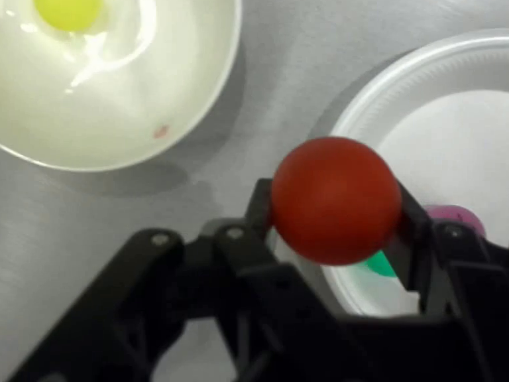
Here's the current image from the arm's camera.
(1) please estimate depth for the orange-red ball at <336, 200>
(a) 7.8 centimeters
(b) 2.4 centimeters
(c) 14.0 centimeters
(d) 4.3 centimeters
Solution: (c)
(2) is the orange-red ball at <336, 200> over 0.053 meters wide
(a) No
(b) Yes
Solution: (a)
